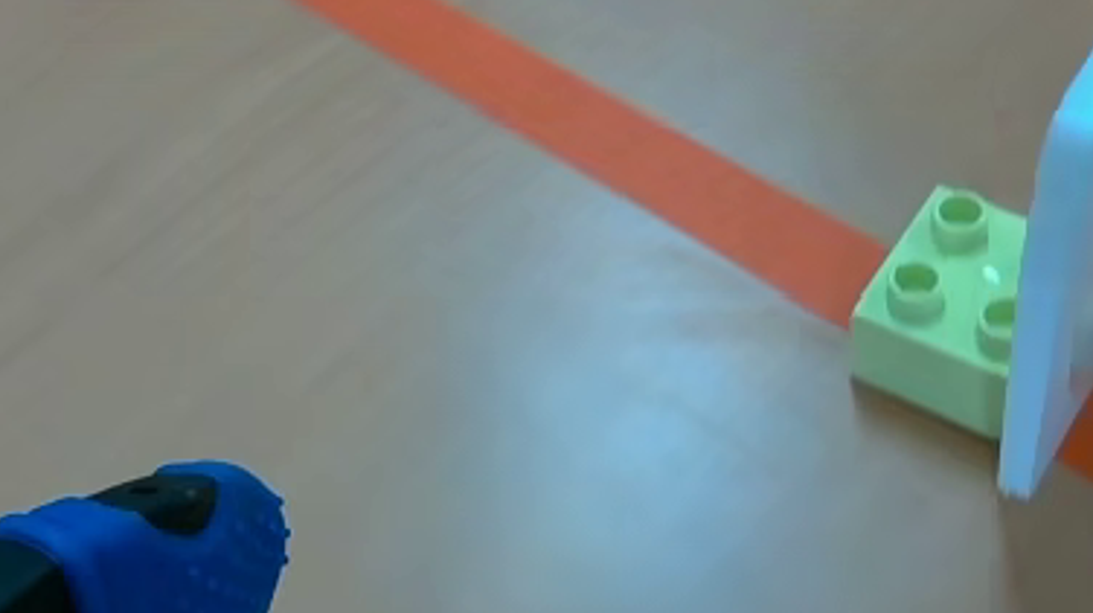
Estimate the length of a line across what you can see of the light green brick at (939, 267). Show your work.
Actual span ~ 3.7 cm
Edge pixels: (921, 406), (950, 187)
Span in the image = sqrt((950 - 921)**2 + (406 - 187)**2) = 221 px
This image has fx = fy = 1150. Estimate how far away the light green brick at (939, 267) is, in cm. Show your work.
Depth = focal length * actual span / span in the image = 1150 * 3.7 / 221 = 19.3 cm
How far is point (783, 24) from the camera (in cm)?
24.0
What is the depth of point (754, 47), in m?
0.238
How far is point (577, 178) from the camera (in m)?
0.227
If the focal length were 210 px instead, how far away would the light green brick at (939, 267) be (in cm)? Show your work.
Depth = focal length * actual span / span in the image = 210 * 3.7 / 221 = 3.5 cm
